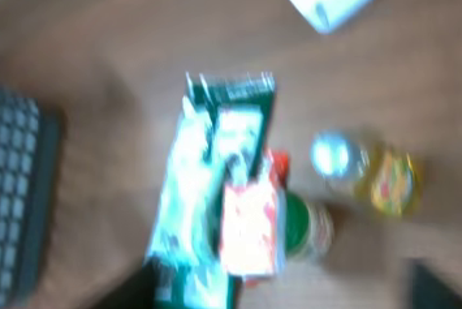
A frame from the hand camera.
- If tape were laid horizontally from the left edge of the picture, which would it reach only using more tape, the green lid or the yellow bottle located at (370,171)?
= the yellow bottle
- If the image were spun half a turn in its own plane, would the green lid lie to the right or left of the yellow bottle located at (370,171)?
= right
